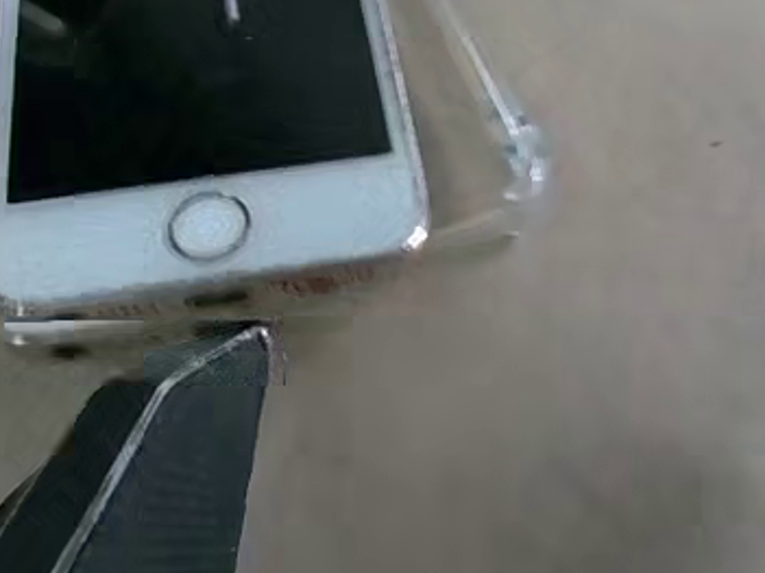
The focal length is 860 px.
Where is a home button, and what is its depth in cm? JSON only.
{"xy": [210, 227], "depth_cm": 11.0}
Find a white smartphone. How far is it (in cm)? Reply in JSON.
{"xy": [199, 129], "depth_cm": 11.8}
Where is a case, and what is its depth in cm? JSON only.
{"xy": [484, 155], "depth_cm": 13.5}
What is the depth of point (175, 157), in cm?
11.5
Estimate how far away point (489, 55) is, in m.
0.14
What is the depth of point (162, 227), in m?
0.11
